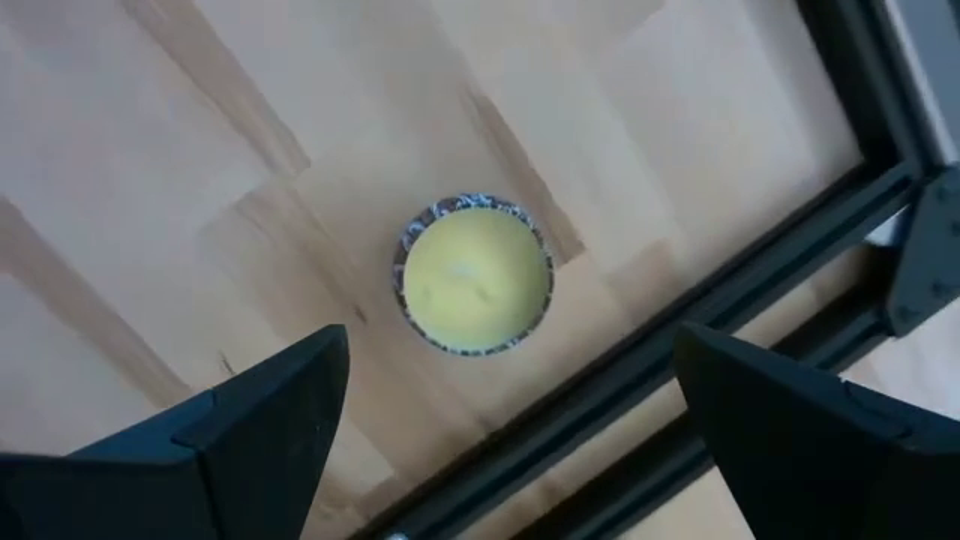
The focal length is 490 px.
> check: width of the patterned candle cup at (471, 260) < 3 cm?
no
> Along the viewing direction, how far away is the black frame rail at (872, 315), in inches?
9.1 in
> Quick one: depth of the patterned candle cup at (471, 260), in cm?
18.3 cm
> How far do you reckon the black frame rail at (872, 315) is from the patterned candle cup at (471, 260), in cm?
19.8 cm
